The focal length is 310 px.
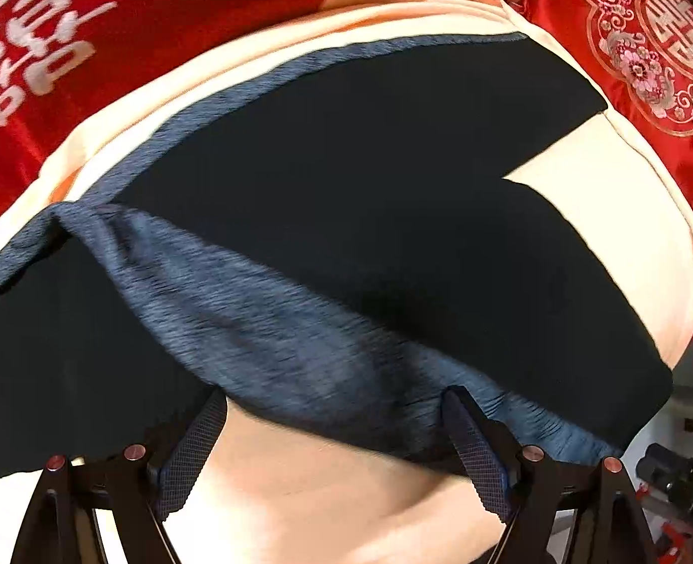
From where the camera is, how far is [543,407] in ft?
0.442

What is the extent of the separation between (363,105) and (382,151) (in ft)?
0.129

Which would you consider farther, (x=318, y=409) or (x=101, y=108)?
(x=101, y=108)

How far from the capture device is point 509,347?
14.5cm

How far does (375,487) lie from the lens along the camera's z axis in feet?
0.453

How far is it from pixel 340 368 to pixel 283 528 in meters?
0.104

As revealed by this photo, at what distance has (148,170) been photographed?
0.545ft

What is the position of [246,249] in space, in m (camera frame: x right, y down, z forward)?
(-0.052, -0.018, 0.154)

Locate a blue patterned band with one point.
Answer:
(241, 303)

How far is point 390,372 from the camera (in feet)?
0.446

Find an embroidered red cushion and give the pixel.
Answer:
(668, 45)

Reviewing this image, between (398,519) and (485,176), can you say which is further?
(485,176)

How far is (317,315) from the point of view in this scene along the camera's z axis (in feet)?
0.474

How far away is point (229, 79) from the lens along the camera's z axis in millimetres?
194

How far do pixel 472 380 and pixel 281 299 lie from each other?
10.2cm

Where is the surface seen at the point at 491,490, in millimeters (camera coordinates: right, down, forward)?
(41, 56, 63)

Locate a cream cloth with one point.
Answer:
(597, 196)

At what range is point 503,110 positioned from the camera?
0.633 ft

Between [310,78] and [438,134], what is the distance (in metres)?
0.096

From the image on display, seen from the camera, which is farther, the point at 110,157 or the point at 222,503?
the point at 110,157
